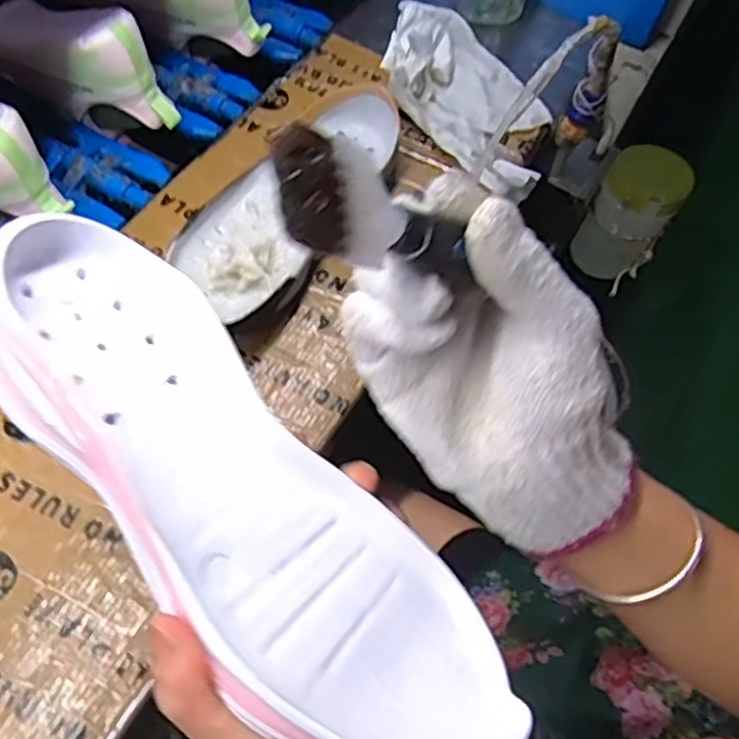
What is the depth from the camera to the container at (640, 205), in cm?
65.4
